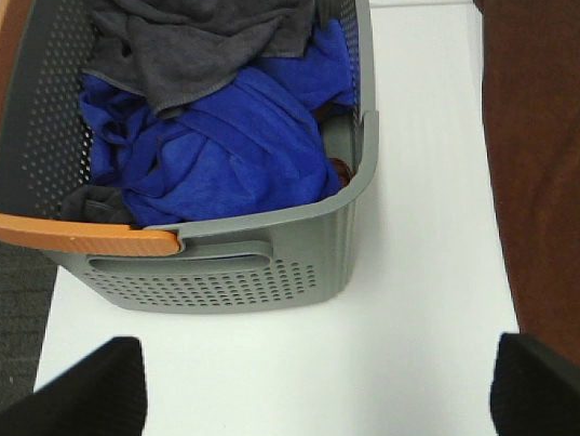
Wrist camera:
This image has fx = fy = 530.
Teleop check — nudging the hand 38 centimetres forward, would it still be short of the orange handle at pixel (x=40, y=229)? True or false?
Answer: false
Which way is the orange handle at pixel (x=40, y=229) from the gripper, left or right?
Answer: left
